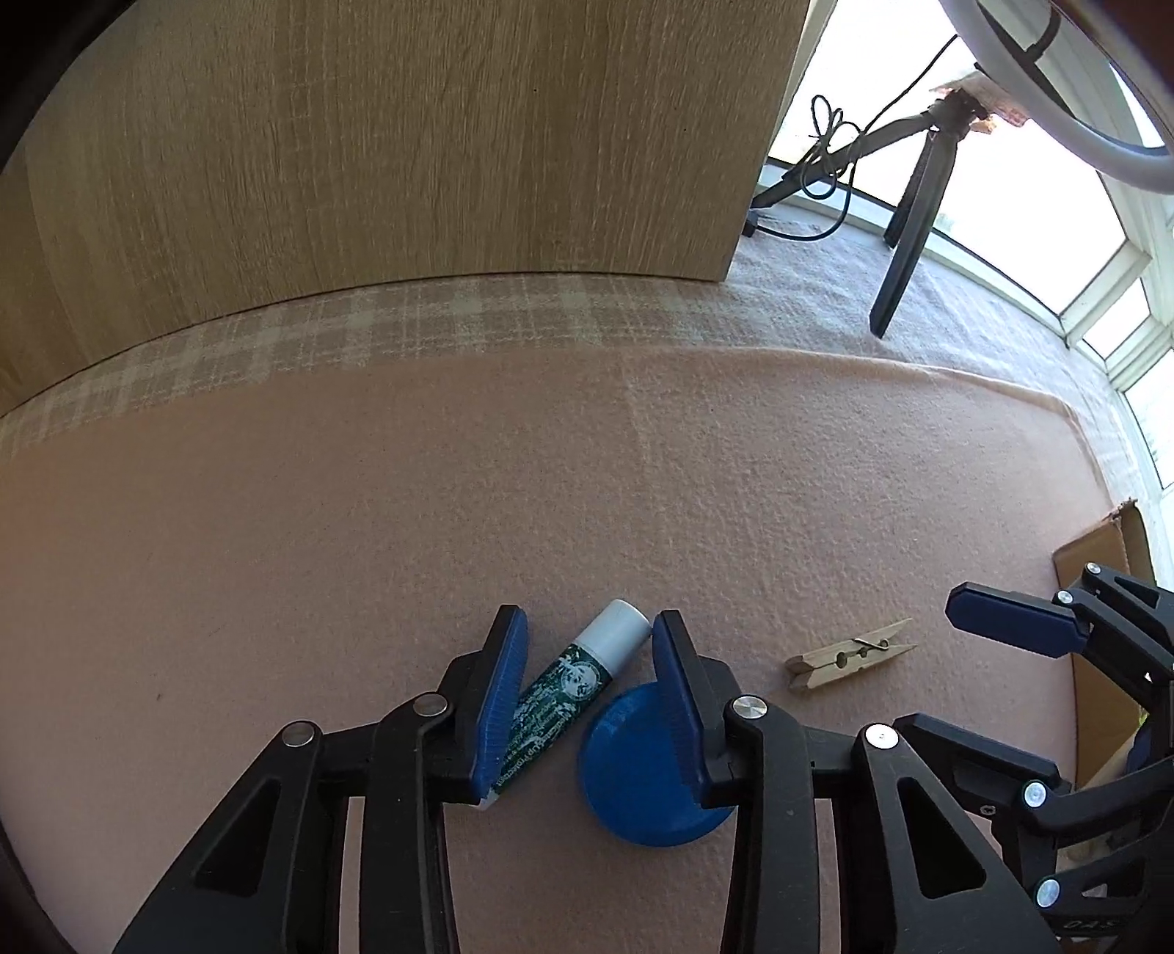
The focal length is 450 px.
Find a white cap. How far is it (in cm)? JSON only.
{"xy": [613, 637], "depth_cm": 11.5}
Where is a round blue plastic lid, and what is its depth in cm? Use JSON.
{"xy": [629, 776], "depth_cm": 9.7}
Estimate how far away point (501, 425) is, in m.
0.149
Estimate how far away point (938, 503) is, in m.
0.171
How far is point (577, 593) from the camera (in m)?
0.130
